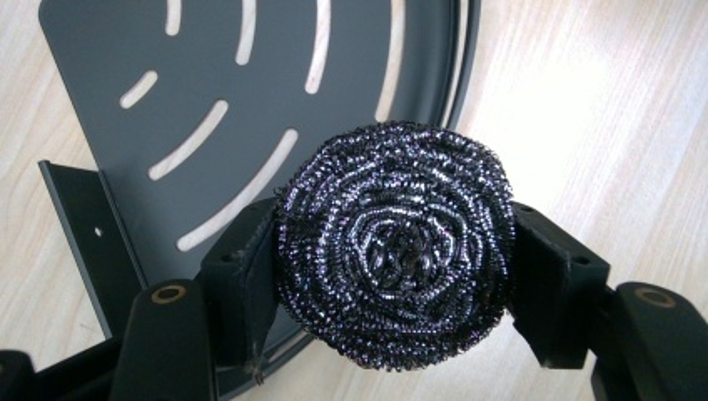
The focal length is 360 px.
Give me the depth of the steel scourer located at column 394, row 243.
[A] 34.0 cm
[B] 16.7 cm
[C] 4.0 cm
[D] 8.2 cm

[D] 8.2 cm

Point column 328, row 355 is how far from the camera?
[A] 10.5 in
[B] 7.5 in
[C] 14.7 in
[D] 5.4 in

[B] 7.5 in

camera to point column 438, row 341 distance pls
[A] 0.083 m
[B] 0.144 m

[A] 0.083 m

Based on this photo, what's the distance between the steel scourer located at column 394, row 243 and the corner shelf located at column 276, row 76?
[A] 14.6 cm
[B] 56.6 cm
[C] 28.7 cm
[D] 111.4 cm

[A] 14.6 cm

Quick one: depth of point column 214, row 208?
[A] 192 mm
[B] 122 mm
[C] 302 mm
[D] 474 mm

[A] 192 mm

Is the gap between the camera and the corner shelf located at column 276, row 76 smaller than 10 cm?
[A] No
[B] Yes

[A] No

